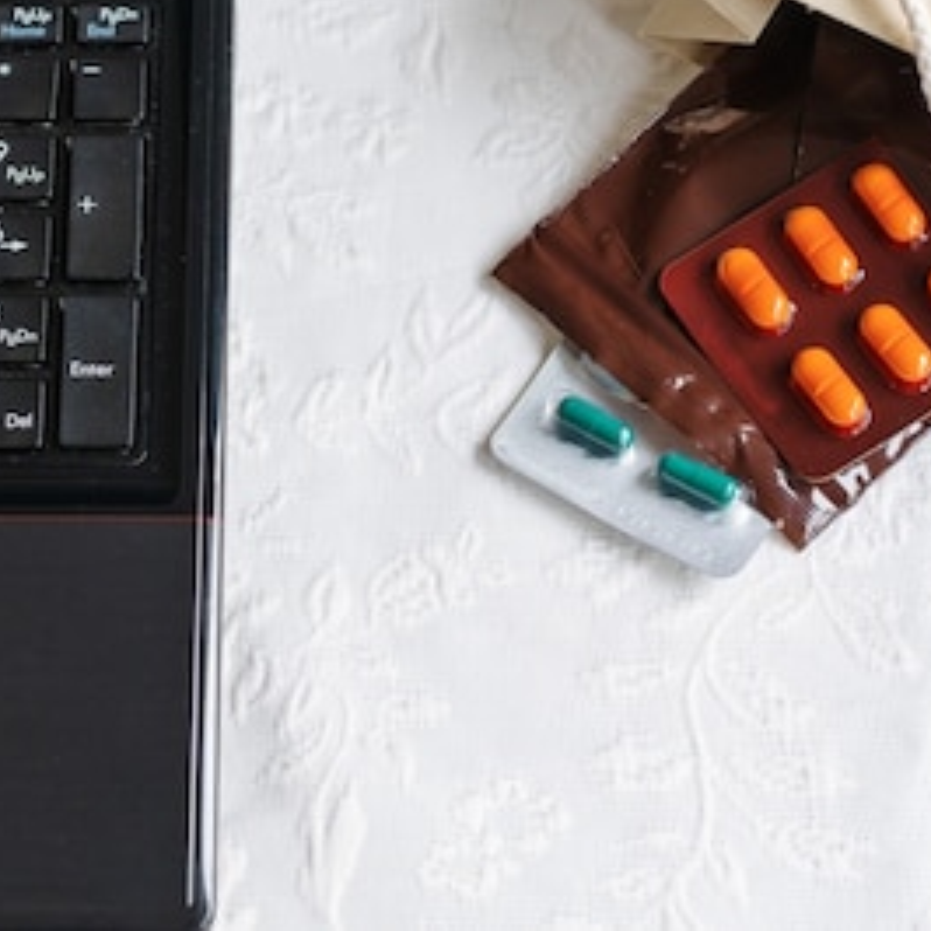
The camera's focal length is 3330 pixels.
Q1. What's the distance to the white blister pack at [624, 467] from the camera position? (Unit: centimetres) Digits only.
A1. 77.1

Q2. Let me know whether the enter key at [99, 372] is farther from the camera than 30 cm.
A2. Yes

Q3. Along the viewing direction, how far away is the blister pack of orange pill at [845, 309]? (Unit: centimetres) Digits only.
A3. 77.4

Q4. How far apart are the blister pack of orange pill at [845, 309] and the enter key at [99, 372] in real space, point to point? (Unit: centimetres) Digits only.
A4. 17.4

